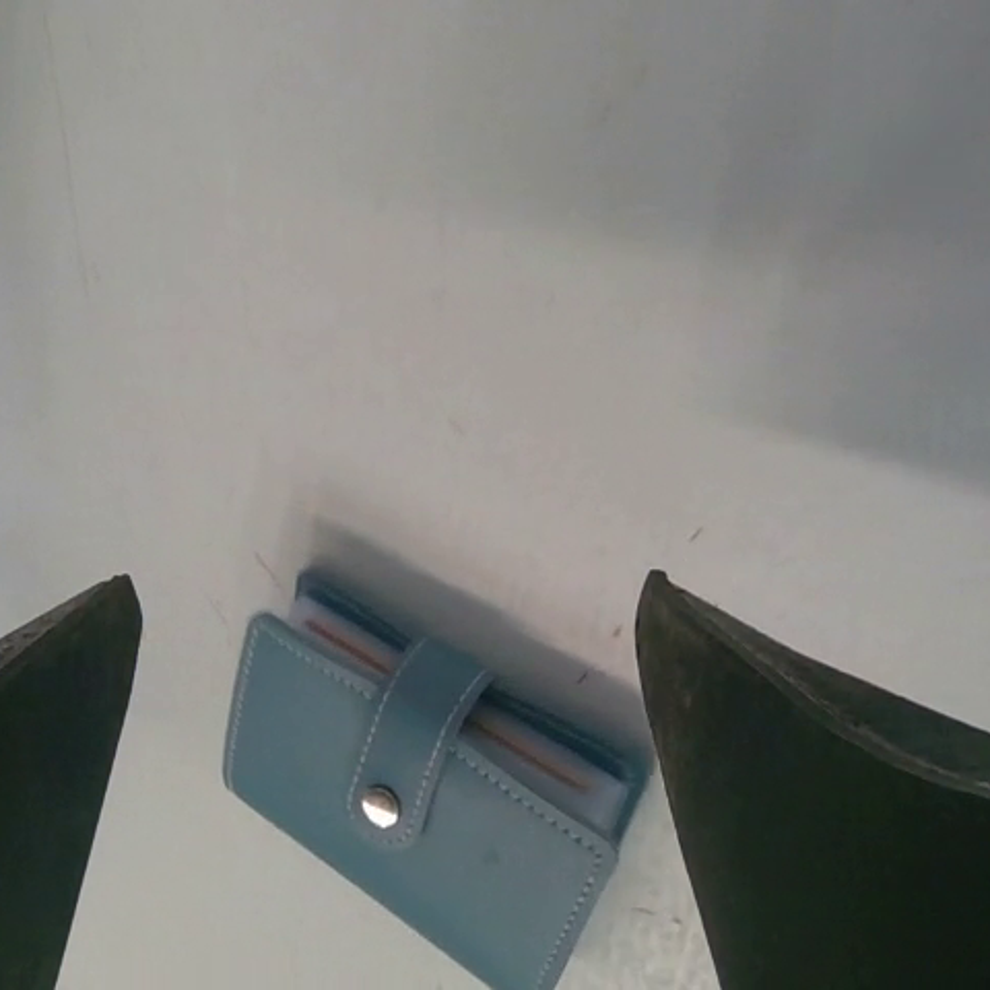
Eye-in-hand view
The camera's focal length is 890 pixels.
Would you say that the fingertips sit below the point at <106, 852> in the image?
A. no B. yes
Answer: A
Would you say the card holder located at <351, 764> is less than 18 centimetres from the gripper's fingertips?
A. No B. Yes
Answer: B
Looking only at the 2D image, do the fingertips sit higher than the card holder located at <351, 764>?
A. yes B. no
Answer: A
